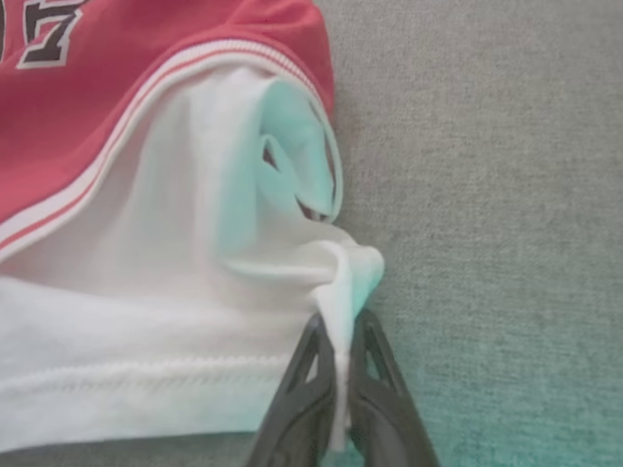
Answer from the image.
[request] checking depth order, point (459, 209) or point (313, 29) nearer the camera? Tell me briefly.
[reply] Point (459, 209) is nearer the lens.
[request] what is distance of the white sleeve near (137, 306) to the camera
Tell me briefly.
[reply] Estimated at 4.5 inches.
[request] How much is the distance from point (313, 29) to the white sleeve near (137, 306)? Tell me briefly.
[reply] It's about 4.0 inches.
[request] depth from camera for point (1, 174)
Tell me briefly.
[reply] It's roughly 6.3 inches from the lens.
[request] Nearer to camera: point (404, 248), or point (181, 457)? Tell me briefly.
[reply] I'd say point (181, 457).
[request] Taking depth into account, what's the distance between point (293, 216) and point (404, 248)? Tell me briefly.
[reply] Best guess: 1.3 inches.
